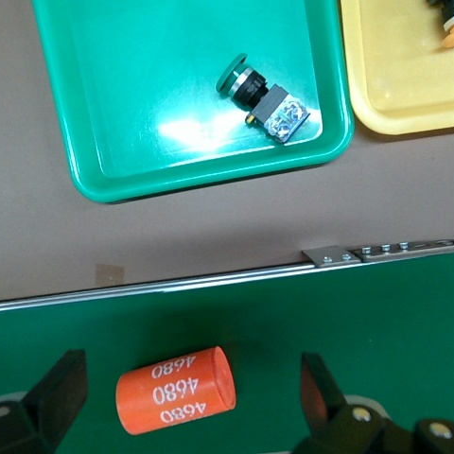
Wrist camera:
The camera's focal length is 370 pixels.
(1) Give the orange numbered cylinder's coordinates in the camera frame, in centimeters, with axes x right, y down, z forward.
Solution: (-3.1, 11.3, 25.4)
